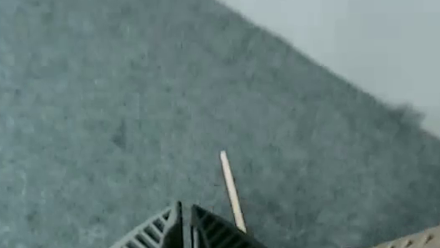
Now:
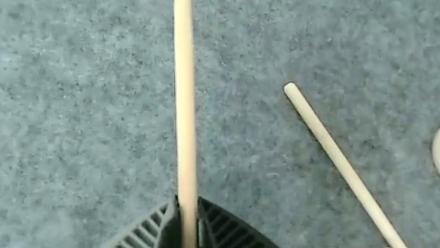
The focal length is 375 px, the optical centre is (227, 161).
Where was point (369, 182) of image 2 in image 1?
out of view
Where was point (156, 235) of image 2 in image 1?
on the gripper
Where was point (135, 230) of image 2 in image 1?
on the gripper
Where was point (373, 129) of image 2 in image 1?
out of view
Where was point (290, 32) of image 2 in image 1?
hidden
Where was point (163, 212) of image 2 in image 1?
on the gripper
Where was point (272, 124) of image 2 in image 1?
out of view
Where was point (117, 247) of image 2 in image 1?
on the gripper
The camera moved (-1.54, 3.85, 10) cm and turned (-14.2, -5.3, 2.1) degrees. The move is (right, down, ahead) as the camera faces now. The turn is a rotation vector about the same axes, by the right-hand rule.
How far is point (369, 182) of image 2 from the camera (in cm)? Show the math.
Same point in image 1: out of view, so can't triangulate
Estimated depth: about 18.1 cm
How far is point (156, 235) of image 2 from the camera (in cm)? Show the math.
Same point in image 1: it moves with the camera, so can't triangulate
Estimated depth: about 10.9 cm
